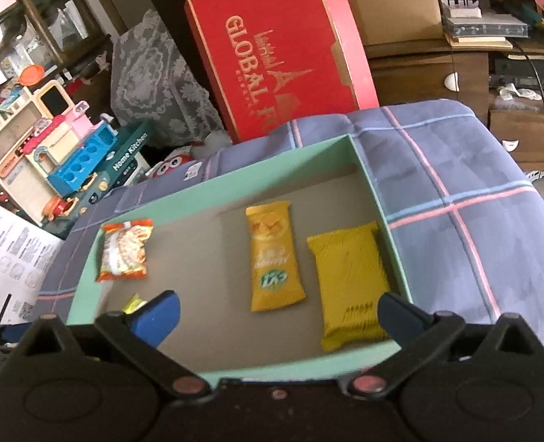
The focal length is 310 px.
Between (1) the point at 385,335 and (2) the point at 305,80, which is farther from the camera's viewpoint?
(2) the point at 305,80

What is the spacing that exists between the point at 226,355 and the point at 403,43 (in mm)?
687

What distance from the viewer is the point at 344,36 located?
51.4 cm

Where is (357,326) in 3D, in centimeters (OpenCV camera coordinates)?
(6.7, 8.3, 22.5)

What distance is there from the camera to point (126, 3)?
1.013 m

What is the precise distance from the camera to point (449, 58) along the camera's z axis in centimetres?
51.9

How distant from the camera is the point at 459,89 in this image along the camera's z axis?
0.568 m

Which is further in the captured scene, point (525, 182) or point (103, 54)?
point (103, 54)

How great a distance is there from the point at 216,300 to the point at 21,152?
918 mm

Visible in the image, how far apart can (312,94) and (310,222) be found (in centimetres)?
35.9

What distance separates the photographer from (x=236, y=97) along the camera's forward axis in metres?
0.627

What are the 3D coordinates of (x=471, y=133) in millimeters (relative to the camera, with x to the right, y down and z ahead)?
(277, -122, 349)

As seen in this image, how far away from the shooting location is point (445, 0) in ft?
1.615

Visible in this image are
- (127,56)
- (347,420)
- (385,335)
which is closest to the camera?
(347,420)

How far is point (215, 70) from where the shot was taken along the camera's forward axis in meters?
0.604

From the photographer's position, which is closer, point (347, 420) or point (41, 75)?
point (347, 420)

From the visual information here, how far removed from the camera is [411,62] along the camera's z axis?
558 millimetres

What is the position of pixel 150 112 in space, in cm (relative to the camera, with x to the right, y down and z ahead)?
(-46.0, -40.8, 105.1)

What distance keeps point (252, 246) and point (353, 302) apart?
0.133m

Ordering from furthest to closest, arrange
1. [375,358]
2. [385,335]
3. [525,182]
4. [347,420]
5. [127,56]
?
[127,56], [525,182], [385,335], [375,358], [347,420]

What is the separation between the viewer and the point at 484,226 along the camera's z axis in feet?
0.824

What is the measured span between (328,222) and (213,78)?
1.541 ft

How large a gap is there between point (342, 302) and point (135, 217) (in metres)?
0.311
